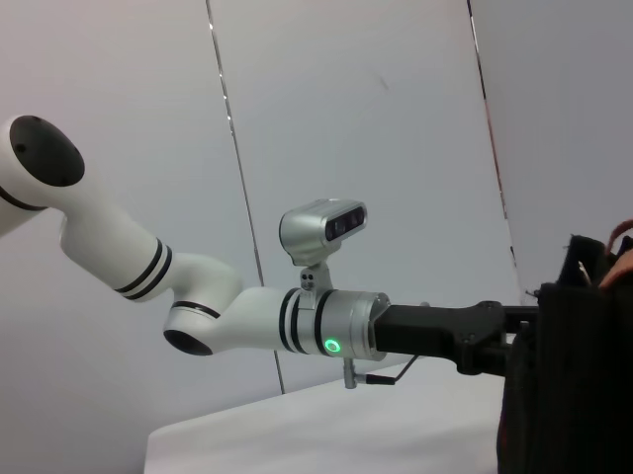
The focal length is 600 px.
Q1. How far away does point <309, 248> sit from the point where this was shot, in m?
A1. Estimated at 0.559 m.

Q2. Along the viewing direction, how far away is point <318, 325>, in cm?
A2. Somewhere near 58.5 cm.

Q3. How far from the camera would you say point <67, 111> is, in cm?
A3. Point <67, 111> sits about 87.0 cm away.

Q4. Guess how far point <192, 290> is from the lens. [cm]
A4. Roughly 64.9 cm.

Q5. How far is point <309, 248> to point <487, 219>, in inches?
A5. Somewhere around 22.1 in.

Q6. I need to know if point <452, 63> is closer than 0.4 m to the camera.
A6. no

